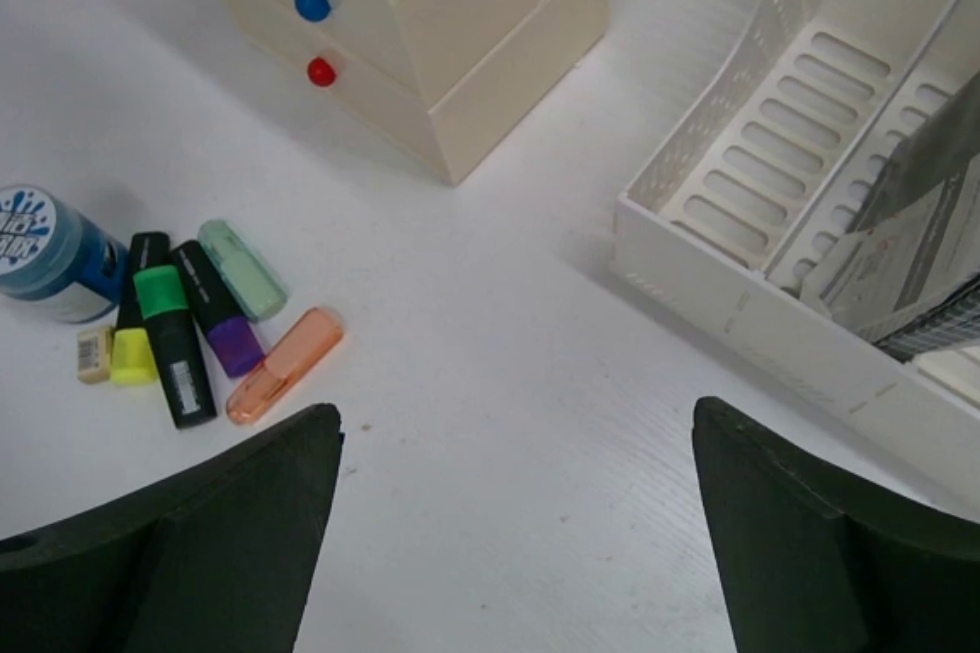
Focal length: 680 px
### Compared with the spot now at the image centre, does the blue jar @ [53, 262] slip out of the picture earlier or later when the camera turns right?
earlier

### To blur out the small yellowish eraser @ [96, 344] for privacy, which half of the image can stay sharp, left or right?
right

